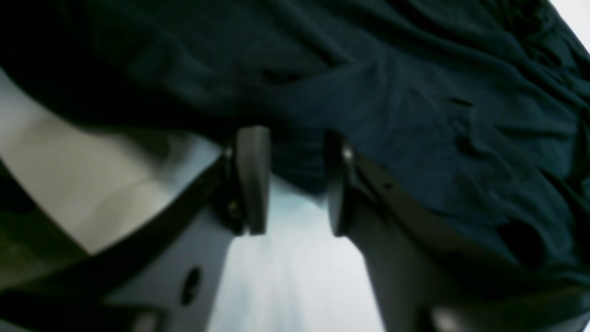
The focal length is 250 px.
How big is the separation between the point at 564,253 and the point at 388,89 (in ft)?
0.650

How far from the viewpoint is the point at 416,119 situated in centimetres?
19.1

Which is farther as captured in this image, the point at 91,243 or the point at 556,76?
the point at 556,76

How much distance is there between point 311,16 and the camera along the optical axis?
8.59 inches

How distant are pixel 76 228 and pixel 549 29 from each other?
418mm

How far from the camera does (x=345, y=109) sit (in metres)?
0.182

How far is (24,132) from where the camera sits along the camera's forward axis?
0.582 ft

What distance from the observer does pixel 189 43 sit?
0.199 meters

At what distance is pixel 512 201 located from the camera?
0.661ft

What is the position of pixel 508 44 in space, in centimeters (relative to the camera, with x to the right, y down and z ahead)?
(19.1, -10.9, 22.4)

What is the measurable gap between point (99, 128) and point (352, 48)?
0.687 ft

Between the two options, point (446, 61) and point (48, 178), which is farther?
point (446, 61)

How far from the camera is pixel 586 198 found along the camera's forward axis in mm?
209

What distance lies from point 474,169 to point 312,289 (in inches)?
6.05

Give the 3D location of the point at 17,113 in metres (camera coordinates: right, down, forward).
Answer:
(-0.201, -0.038, 0.179)

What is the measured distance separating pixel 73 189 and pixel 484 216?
0.985 feet

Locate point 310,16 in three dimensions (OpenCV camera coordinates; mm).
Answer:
(13, -129, 218)

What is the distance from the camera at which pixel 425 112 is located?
0.644 feet

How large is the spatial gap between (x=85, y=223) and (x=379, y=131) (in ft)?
0.708

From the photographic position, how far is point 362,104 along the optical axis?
0.186 metres
